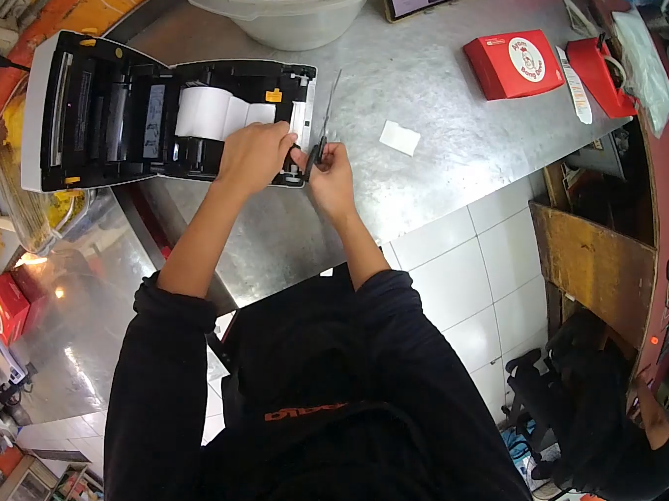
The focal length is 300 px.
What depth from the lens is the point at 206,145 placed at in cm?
34.2

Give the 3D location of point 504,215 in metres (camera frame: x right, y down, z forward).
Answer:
(0.810, -0.167, 1.264)

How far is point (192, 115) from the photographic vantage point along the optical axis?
30.8 centimetres

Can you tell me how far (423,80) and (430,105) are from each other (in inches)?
1.79

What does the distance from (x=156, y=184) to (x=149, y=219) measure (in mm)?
63

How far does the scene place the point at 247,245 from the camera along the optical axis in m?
0.486

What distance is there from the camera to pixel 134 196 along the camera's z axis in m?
0.440

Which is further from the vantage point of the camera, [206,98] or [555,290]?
[555,290]

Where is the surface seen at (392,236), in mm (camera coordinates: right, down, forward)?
(98, -23, 506)

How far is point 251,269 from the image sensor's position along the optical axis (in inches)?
19.58

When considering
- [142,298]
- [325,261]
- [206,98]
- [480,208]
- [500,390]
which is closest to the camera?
[142,298]

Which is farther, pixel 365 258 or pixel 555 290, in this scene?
pixel 555 290

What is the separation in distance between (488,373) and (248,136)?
1.876 m

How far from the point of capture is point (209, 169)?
35.1 centimetres

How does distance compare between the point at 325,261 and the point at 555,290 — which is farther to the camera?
the point at 555,290

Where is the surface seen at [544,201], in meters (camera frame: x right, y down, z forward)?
(0.976, -0.225, 1.131)

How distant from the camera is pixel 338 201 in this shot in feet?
1.227

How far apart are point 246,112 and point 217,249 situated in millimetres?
199

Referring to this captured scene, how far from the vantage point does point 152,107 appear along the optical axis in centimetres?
34.5

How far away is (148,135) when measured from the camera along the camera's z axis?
1.167 ft

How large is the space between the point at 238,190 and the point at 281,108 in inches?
5.52

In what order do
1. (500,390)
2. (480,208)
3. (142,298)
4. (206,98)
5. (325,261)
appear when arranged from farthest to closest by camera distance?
(500,390)
(480,208)
(325,261)
(206,98)
(142,298)

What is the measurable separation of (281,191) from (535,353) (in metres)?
1.845
